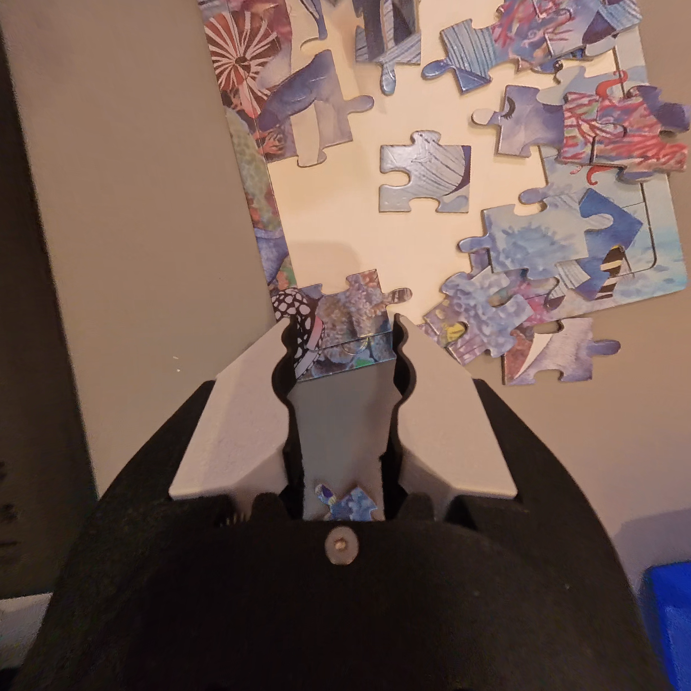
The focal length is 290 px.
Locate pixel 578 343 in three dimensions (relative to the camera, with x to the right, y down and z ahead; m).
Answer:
(0.126, -0.001, 0.156)

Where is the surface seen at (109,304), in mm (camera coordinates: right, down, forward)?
(-130, -23, 159)

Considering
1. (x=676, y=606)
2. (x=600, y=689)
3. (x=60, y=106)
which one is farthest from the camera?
(x=60, y=106)

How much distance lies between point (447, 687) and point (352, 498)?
0.13 meters

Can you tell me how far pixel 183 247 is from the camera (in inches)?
6.20

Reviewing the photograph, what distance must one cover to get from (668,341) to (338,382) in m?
0.18

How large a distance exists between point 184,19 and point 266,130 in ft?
0.23

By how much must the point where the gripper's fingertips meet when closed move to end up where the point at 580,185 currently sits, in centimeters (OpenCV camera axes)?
(12.4, -7.0, 0.2)

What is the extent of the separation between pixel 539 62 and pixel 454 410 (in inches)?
7.60

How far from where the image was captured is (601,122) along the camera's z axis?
0.15m

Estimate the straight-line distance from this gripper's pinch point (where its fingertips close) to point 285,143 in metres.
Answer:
0.10

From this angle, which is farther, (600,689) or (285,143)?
(285,143)

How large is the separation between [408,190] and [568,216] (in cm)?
8.4

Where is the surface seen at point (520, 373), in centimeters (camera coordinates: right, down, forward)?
(9.6, 1.5, 15.8)

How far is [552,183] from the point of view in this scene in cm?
15.4

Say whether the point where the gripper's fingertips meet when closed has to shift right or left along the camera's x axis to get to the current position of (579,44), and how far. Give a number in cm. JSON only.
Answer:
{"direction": "right", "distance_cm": 12.1}

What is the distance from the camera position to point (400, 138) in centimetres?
15.4

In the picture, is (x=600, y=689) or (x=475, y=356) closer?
(x=600, y=689)

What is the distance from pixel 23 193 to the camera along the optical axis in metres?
0.15

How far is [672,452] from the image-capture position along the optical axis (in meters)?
0.16

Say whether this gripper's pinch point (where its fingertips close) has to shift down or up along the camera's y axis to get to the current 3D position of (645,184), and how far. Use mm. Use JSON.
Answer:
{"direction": "up", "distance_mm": 70}

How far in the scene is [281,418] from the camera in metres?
0.08

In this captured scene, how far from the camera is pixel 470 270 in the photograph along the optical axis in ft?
0.52

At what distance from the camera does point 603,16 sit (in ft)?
0.49

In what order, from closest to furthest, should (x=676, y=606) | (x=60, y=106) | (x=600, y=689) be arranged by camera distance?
(x=600, y=689), (x=676, y=606), (x=60, y=106)

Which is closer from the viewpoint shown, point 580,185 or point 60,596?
point 60,596

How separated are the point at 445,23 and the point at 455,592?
236 mm
